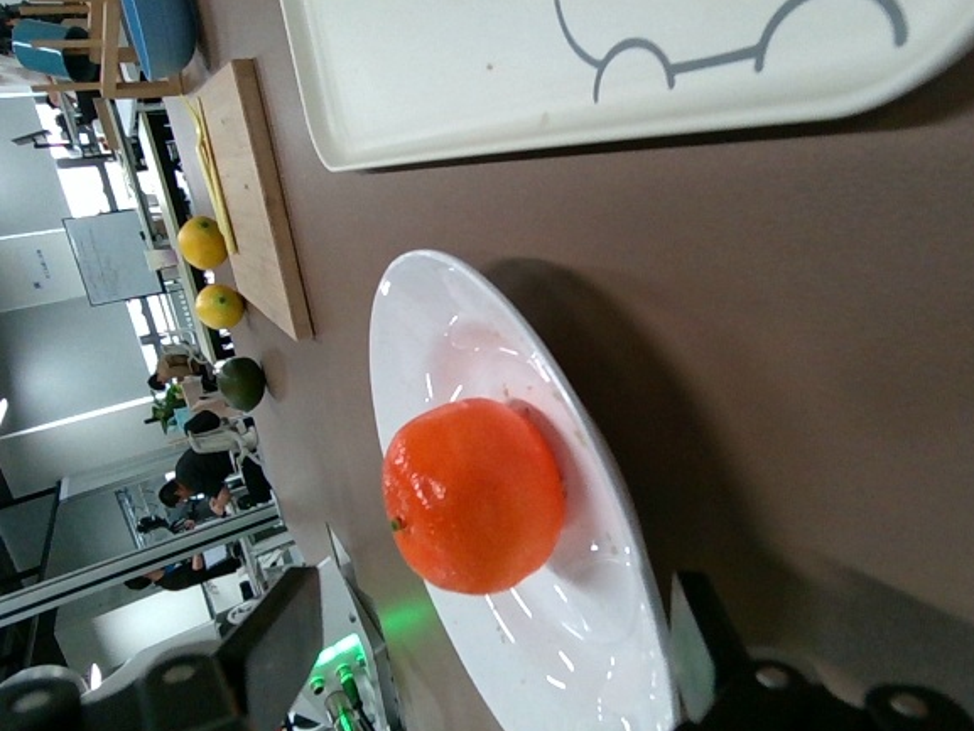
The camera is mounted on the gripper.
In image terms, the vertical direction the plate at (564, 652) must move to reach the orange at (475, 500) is up.
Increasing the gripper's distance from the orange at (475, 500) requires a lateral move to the right.
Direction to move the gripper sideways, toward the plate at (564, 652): right.
